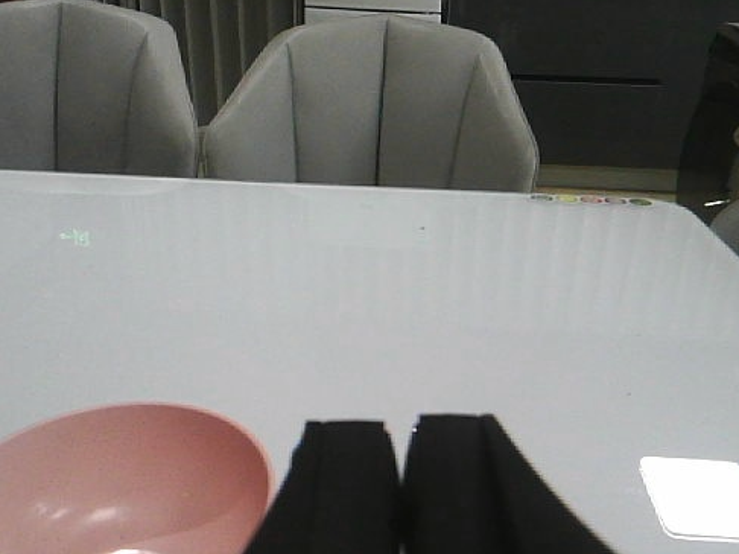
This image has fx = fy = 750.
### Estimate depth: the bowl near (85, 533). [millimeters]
About 349 mm from the camera.

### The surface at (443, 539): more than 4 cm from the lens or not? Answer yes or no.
yes

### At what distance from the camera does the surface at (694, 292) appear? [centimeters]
That's 63.8 cm.

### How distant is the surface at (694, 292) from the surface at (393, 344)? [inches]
Around 11.0 in.

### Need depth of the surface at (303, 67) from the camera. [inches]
Its depth is about 44.8 in.

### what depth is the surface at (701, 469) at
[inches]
16.7 in from the camera.

